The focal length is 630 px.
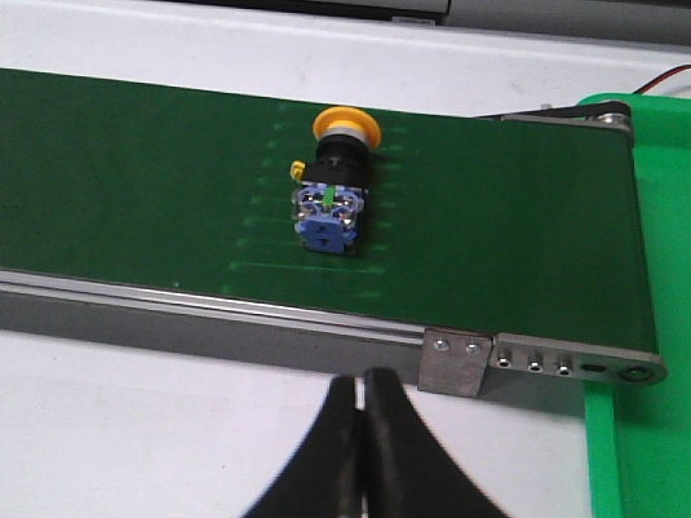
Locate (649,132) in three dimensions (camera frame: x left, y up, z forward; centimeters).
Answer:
(-21.8, 9.1, 45.5)

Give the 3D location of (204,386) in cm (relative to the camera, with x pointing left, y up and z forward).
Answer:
(8.1, -7.3, 36.8)

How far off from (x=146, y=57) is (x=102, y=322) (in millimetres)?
264

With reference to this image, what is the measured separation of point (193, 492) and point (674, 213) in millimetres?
350

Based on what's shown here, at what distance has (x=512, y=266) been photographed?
0.326 m

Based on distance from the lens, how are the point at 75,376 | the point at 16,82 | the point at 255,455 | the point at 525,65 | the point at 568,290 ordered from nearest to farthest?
the point at 568,290
the point at 255,455
the point at 75,376
the point at 16,82
the point at 525,65

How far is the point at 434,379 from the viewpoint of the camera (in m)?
0.346

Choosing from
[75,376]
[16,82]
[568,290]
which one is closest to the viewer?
[568,290]

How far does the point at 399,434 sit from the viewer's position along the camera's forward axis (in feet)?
0.291

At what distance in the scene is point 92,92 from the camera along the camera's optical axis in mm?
403

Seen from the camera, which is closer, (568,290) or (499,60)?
(568,290)

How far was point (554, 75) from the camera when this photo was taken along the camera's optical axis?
51.3 centimetres

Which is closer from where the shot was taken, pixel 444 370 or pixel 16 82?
pixel 444 370

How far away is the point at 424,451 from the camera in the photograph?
8.4 cm

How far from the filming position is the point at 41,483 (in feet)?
1.111

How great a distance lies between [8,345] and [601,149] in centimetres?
36.8

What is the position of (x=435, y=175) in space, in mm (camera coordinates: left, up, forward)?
(-52, 48, 362)

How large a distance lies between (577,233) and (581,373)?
7.6 cm

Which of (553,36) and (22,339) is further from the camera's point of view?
(553,36)

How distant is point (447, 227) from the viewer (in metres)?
0.341

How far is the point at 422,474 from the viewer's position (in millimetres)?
79

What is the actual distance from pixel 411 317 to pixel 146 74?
0.337 m

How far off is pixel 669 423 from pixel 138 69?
45.8 cm
